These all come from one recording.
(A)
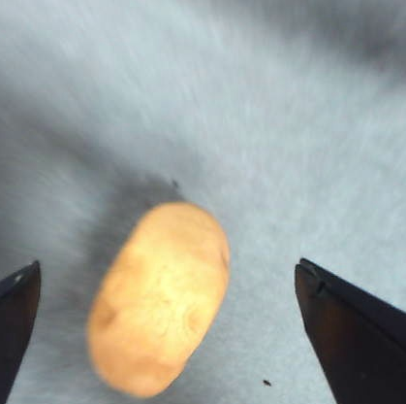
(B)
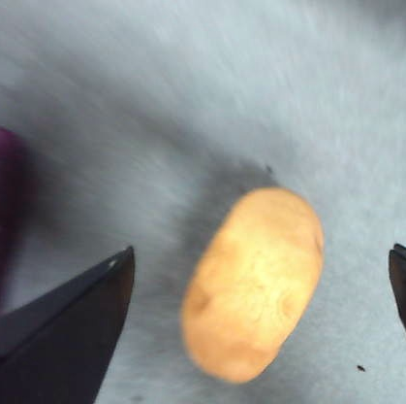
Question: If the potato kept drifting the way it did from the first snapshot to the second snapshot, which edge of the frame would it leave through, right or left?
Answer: Right

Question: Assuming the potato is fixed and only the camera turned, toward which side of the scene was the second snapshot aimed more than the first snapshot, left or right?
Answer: Left

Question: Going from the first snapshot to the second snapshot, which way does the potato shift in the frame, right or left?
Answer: Right

